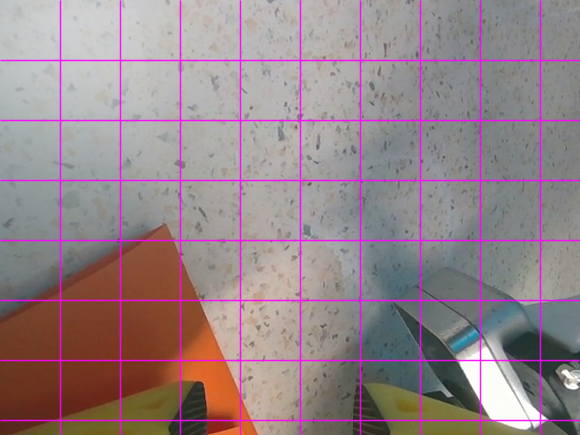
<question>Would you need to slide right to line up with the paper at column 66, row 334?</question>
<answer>No.</answer>
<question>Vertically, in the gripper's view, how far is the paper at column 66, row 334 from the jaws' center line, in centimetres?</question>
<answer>1.7 up</answer>
